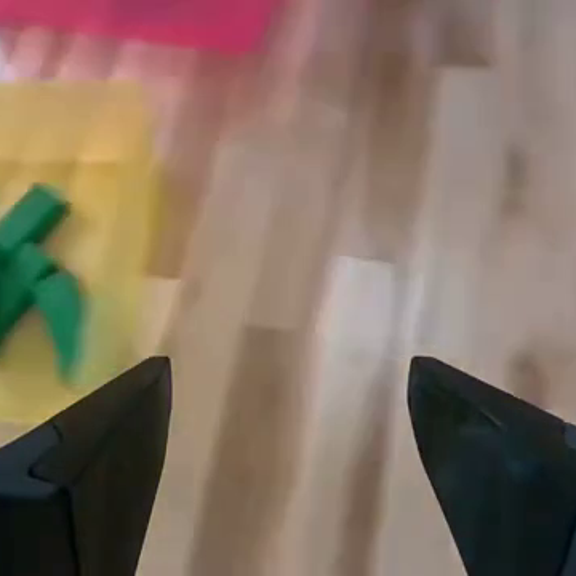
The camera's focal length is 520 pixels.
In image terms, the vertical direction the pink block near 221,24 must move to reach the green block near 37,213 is down.
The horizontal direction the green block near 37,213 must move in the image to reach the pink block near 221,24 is right.
